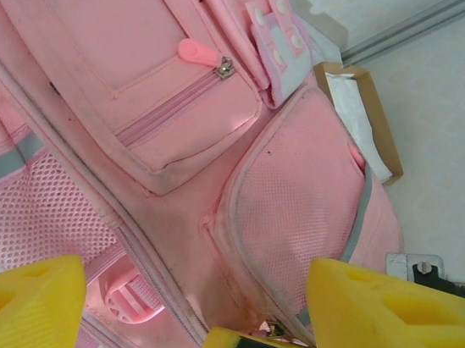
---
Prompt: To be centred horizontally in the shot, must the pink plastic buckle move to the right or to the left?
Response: right

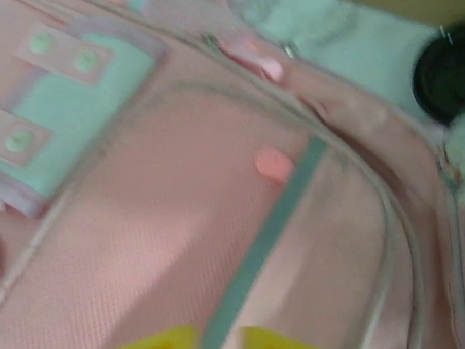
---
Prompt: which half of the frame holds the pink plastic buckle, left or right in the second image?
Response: left

